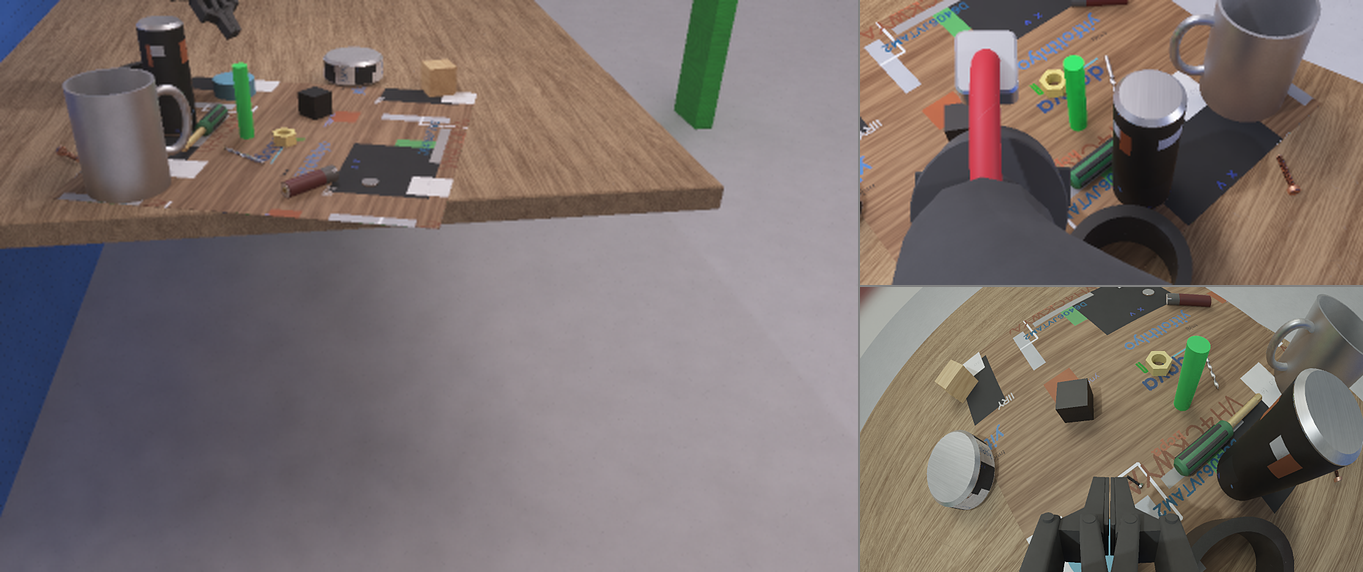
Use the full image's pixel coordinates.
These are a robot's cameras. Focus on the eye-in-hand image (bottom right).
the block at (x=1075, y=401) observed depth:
20.9 centimetres.
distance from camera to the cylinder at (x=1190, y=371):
16.7 centimetres.
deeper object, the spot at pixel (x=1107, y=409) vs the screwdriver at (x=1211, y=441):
The spot at pixel (x=1107, y=409).
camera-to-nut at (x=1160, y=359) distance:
24.8 centimetres.
